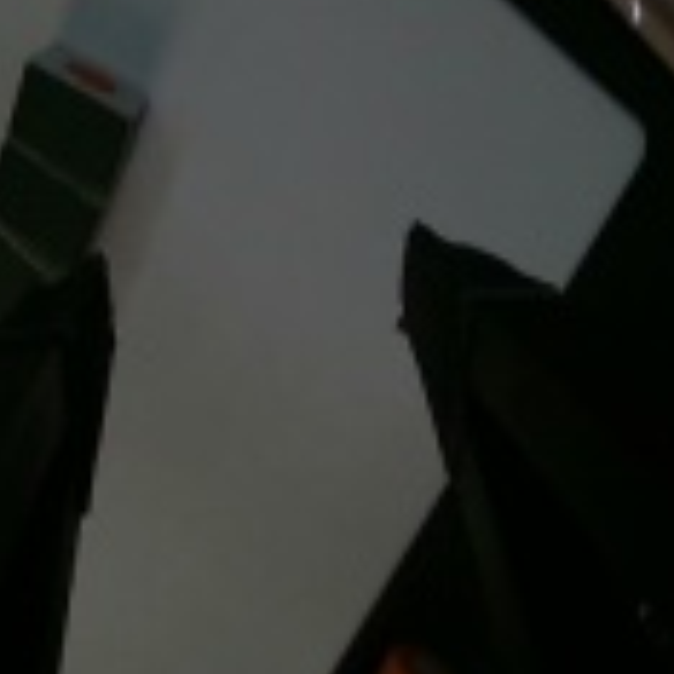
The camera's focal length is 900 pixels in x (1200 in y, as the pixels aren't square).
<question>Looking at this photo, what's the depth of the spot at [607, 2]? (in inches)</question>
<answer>12.5 in from the camera.</answer>
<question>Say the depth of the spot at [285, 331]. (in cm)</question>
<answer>Approximately 34.5 cm.</answer>
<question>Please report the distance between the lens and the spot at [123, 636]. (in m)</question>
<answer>Roughly 0.377 m from the viewpoint.</answer>
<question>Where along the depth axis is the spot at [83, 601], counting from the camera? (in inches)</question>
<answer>About 14.7 in.</answer>
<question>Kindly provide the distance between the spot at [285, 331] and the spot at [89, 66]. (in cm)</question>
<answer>The distance is about 10.4 cm.</answer>
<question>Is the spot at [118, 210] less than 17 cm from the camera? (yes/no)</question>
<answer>No</answer>
